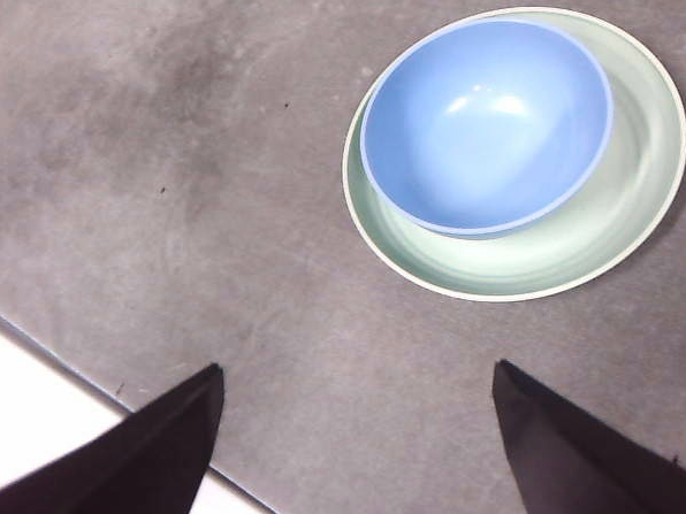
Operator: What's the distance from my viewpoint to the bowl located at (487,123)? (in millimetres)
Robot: roughly 352 mm
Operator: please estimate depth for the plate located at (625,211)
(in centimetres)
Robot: roughly 29.3 cm
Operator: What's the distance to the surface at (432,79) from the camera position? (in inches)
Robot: roughly 13.6 in
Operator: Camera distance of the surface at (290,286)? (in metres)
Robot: roughly 0.359 m
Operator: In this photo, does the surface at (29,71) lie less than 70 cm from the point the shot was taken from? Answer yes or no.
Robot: yes
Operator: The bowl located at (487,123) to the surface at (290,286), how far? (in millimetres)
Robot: roughly 175 mm
